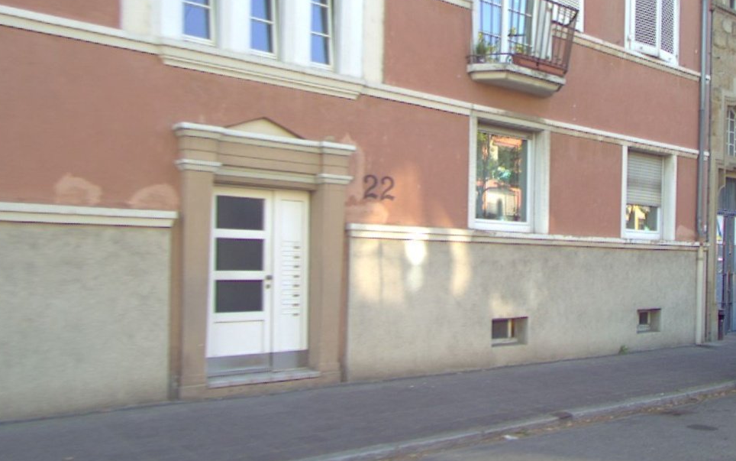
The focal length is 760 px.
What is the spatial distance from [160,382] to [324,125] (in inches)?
133

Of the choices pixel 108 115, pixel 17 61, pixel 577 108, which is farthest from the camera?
pixel 577 108

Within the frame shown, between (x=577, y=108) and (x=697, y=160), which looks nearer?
(x=577, y=108)

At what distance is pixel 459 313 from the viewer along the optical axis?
1030cm

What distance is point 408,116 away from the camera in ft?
32.4

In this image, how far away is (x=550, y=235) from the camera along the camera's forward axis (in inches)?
448

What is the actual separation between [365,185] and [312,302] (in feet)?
5.06

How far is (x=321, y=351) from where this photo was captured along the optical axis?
8.99 m

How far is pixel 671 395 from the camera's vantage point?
8840 mm

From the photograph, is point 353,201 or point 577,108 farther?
point 577,108

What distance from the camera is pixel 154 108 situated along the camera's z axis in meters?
7.90

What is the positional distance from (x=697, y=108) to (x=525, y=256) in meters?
5.53

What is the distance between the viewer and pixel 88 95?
753 cm

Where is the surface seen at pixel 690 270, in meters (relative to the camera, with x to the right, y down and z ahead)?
(6.07, 0.71, 13.84)

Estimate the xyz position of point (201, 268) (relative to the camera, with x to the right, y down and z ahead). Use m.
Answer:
(-1.74, 0.39, 8.06)

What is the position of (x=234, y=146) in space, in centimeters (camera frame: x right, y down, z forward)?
(-143, -86, 830)

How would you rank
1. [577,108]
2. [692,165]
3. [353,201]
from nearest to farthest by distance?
[353,201] → [577,108] → [692,165]

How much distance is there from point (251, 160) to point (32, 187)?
7.27 ft

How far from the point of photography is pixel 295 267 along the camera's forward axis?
29.8ft

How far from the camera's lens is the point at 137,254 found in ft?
25.4

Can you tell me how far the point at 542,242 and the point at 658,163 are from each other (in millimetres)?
3737

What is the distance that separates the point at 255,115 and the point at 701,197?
9.41 meters

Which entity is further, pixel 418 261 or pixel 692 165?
pixel 692 165
